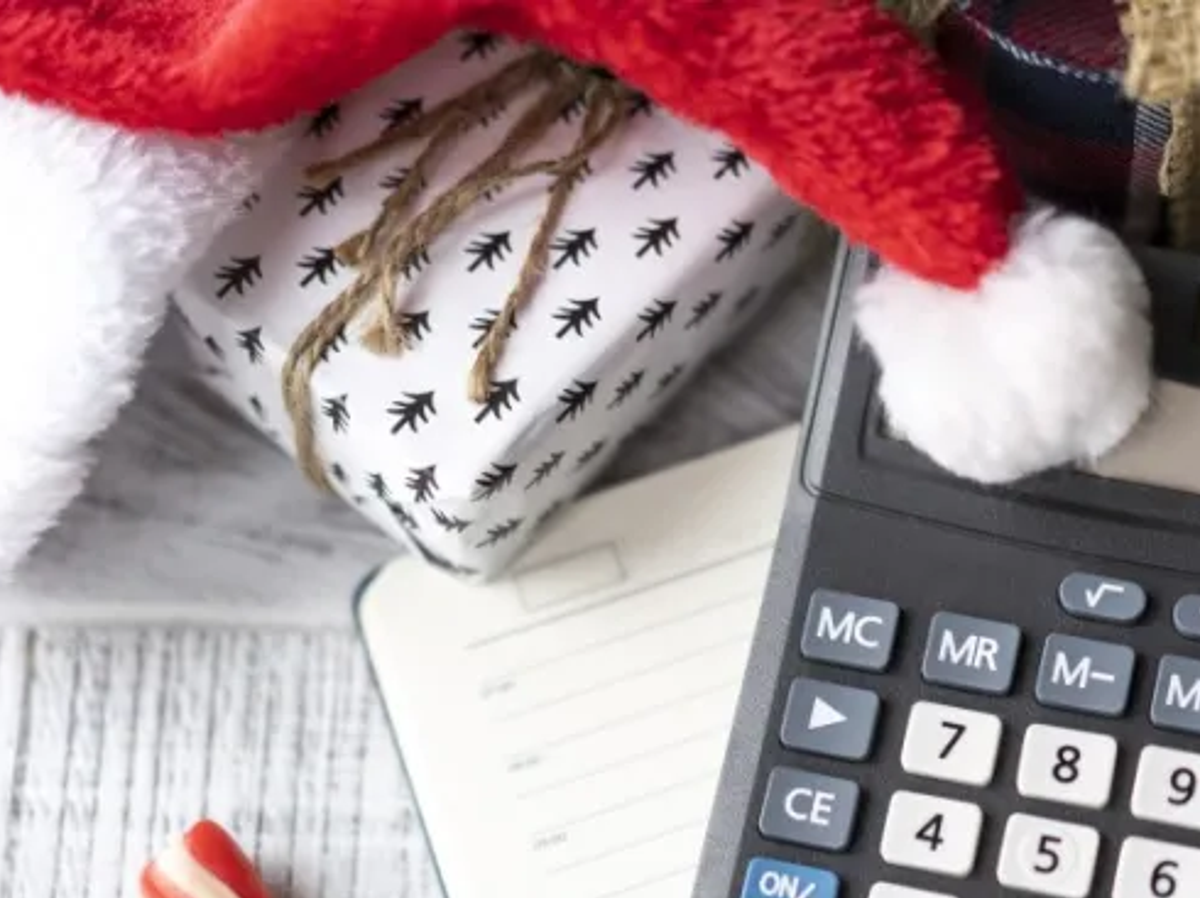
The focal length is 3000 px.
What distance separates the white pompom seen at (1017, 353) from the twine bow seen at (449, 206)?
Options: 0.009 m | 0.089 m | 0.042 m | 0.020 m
0.089 m
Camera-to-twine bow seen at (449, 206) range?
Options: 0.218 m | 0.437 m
0.437 m
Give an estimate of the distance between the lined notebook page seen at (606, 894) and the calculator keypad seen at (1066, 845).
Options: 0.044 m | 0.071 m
0.071 m
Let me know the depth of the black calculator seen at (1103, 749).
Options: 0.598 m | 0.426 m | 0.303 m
0.426 m
